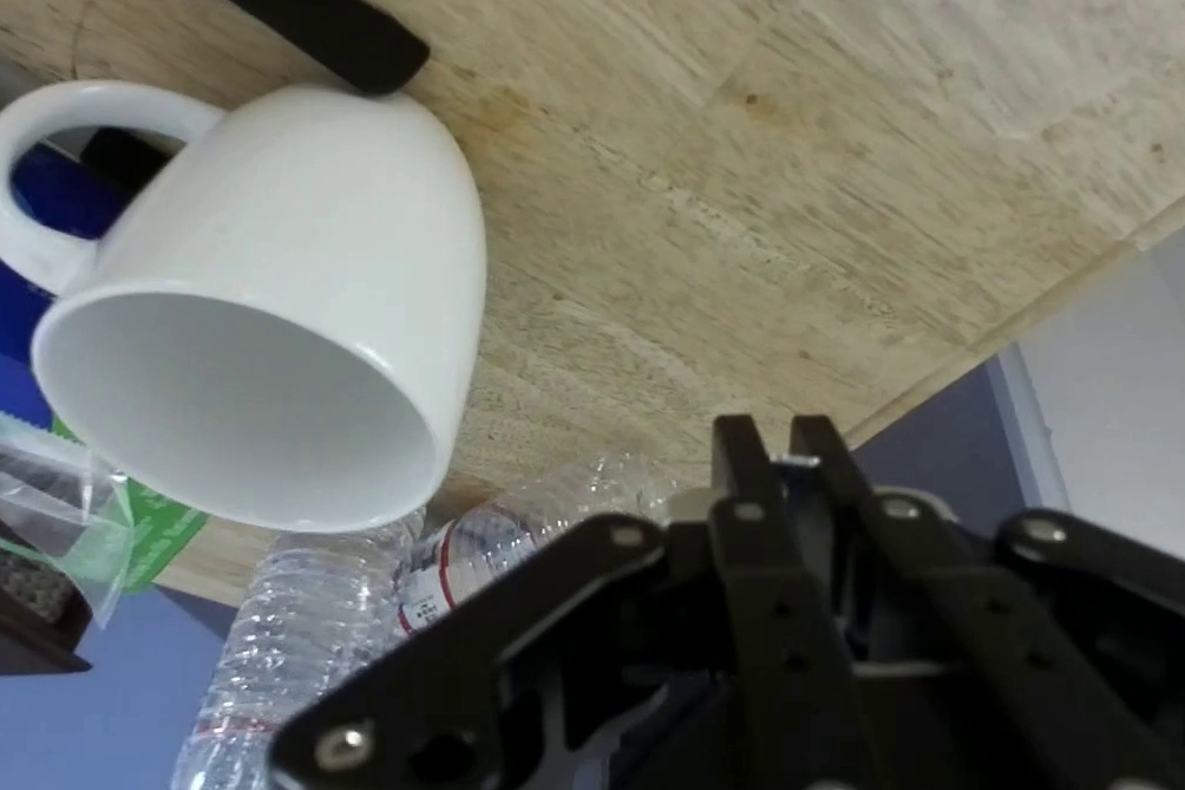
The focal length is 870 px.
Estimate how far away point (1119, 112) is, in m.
0.248
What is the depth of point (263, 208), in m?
0.190
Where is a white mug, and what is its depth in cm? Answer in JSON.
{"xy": [253, 345], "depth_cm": 25.3}
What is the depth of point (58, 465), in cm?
28.8
